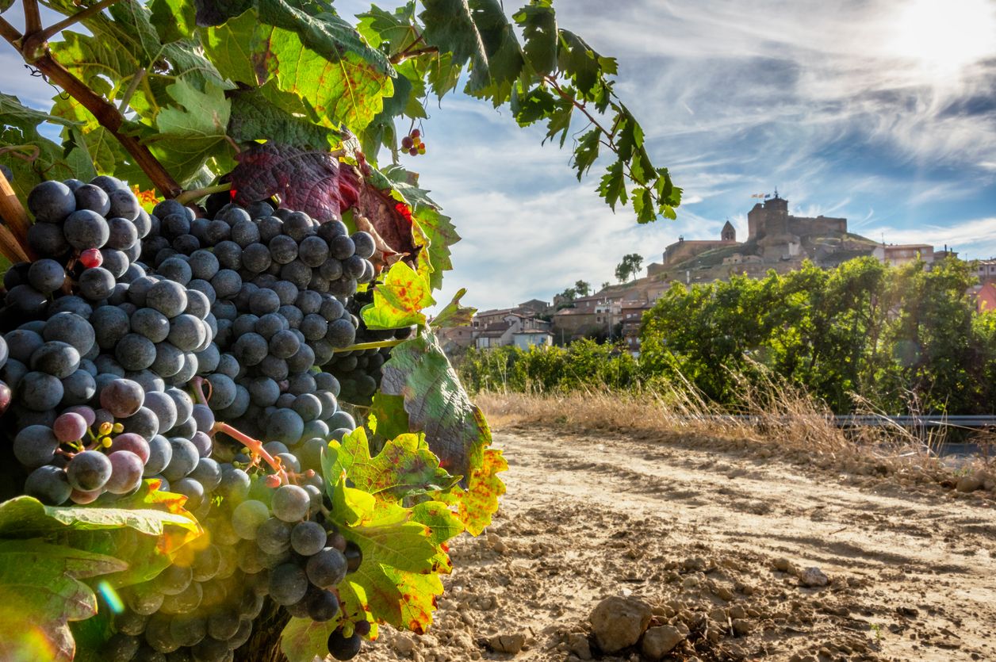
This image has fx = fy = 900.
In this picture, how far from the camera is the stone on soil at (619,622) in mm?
1570 millimetres
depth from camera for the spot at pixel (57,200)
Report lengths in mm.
993 millimetres
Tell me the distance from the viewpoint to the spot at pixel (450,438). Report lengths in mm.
1096 millimetres
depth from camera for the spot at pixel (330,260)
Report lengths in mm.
1096 millimetres
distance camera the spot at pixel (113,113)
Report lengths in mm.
1131 millimetres
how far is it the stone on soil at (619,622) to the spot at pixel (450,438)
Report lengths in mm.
664 millimetres
